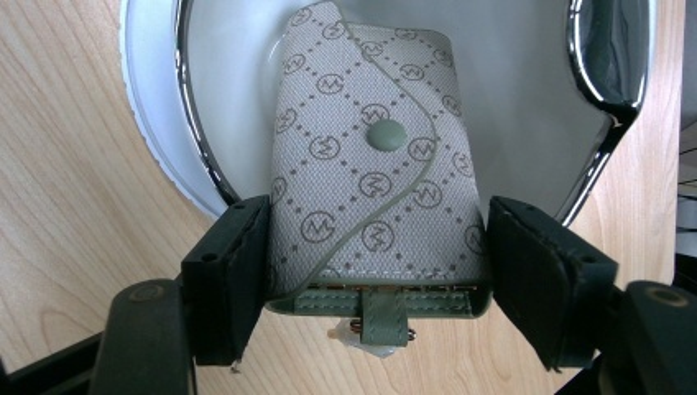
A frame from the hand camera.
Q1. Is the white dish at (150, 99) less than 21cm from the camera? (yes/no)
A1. yes

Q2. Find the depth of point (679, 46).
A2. 29.0cm

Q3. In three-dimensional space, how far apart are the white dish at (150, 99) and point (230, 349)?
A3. 10.8cm

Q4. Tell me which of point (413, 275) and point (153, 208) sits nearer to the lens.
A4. point (413, 275)

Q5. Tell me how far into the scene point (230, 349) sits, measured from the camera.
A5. 6.9cm

